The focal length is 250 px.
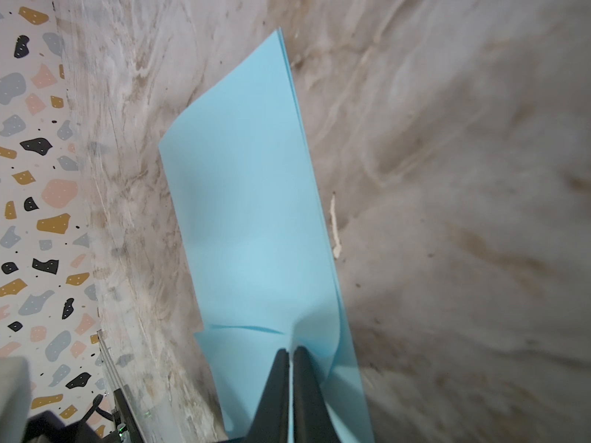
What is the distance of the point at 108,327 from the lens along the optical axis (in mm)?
459

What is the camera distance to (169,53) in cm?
14.5

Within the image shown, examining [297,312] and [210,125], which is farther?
[210,125]

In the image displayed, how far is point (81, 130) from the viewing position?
0.40m

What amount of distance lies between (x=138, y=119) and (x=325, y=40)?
18.5 cm

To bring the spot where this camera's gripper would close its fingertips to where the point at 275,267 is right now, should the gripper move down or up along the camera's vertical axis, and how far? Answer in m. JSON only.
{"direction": "up", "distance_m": 0.032}

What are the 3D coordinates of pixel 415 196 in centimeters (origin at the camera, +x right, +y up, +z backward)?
(2.9, 0.6, -6.1)

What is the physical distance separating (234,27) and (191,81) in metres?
0.04

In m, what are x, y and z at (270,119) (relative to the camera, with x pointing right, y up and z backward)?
(-0.009, 0.035, -0.092)

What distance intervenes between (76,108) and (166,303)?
0.41 metres

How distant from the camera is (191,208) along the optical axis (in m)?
0.15

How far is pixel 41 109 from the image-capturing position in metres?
0.49

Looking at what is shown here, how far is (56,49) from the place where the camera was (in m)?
0.50

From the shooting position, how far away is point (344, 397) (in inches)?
3.30

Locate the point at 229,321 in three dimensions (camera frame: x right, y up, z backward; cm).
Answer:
(-3.5, -5.0, -13.3)

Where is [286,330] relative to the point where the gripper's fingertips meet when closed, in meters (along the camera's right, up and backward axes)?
(-0.002, 0.008, -0.006)

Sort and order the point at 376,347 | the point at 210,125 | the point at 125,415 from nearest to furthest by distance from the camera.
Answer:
the point at 376,347 → the point at 210,125 → the point at 125,415

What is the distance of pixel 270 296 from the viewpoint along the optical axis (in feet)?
0.35

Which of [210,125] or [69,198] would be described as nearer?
[210,125]

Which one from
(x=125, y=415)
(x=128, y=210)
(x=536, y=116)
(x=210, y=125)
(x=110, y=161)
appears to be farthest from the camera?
(x=125, y=415)

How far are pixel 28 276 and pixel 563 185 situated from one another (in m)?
0.76

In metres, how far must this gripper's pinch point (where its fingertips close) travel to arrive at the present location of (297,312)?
0.02

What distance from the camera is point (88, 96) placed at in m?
0.33

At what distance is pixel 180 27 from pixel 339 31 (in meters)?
0.11

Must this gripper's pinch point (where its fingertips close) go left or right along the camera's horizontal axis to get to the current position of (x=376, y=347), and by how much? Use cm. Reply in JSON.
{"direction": "right", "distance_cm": 2.6}

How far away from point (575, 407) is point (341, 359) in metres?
0.05

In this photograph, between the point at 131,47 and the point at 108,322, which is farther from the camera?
the point at 108,322
